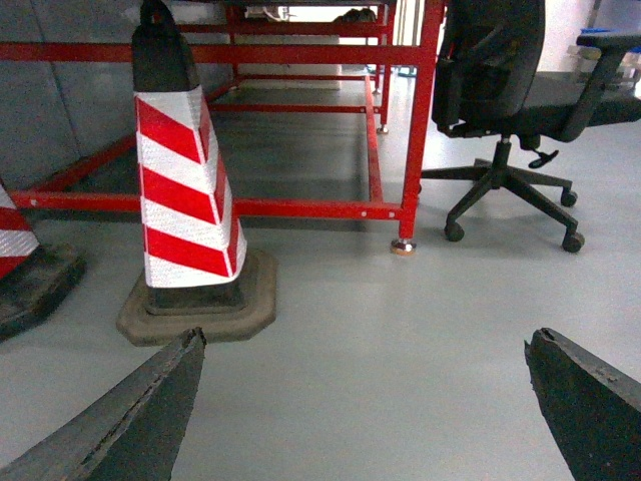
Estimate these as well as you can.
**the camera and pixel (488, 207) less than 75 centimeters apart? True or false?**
false

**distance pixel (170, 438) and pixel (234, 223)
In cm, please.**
approximately 92.4 centimeters

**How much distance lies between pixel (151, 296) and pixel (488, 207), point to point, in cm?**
approximately 120.4 centimeters

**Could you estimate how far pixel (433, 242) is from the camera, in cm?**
approximately 128.9 centimeters

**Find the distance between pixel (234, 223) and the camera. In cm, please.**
approximately 98.4 centimeters

